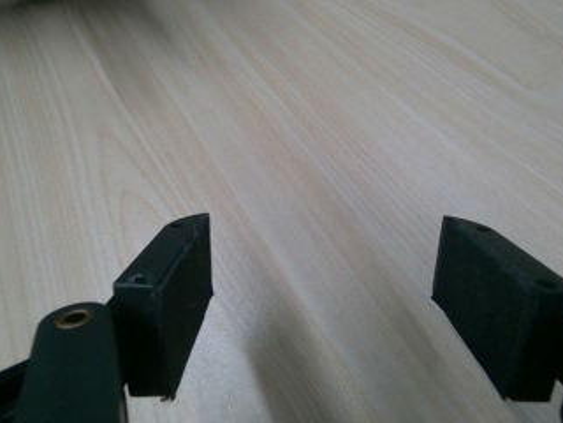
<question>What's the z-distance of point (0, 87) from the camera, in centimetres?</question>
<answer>21.3 centimetres.</answer>
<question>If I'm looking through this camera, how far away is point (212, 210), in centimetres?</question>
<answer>Roughly 14.9 centimetres from the viewpoint.</answer>
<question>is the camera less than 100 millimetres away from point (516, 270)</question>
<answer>yes</answer>
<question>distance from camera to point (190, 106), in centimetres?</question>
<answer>Looks like 18.0 centimetres.</answer>
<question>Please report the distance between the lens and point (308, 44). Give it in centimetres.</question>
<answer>Somewhere near 18.9 centimetres.</answer>
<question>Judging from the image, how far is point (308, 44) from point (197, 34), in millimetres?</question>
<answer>Straight line: 64 millimetres.</answer>
